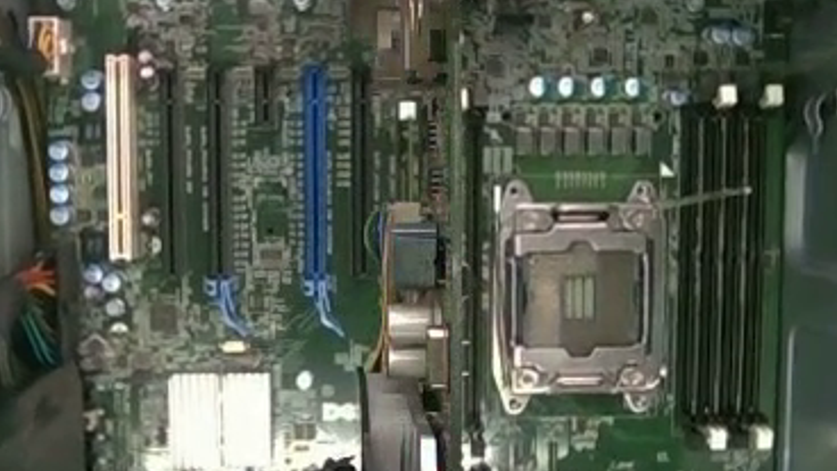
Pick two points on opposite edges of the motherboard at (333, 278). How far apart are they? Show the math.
Actual size ≈ 30.7 cm
Edges: (79, 297), (778, 245)
Apparent size = √((778 - 79)² + (297 - 245)²) = 701 px
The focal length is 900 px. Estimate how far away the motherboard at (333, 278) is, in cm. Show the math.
Distance from the camera = focal length · actual size / apparent size = 900 · 30.7 / 701 = 39.4 cm
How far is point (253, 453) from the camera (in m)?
0.394
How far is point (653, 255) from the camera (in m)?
0.393
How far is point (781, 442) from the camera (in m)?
0.397
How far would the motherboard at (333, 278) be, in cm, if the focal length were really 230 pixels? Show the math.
Distance from the camera = focal length · actual size / apparent size = 230 · 30.7 / 701 = 10.1 cm
